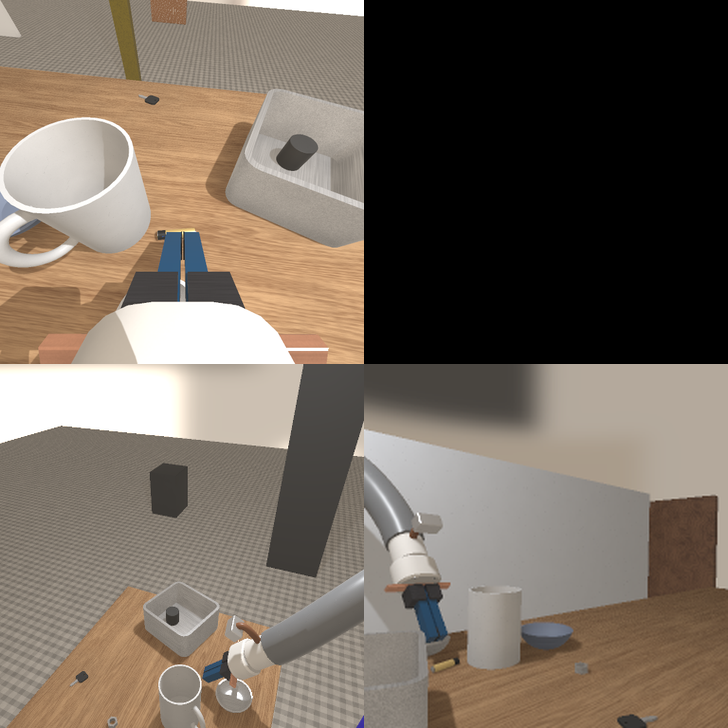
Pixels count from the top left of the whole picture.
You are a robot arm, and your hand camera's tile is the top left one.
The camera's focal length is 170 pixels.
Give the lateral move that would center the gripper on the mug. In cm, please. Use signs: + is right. -11.5
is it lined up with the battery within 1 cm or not no
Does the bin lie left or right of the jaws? right
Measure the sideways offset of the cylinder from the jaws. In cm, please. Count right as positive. +15.7
